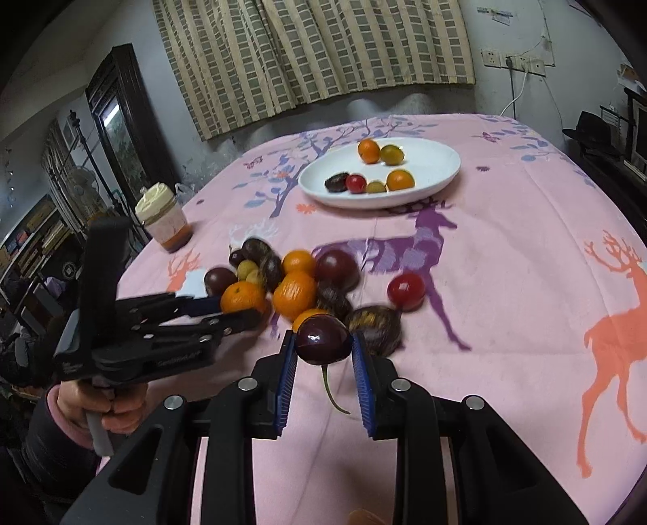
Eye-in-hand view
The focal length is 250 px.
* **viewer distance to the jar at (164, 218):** 367 mm
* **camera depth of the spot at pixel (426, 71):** 643 mm
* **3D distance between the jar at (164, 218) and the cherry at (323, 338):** 402 mm
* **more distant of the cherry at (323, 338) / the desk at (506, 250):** the desk
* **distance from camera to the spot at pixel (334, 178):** 350 mm
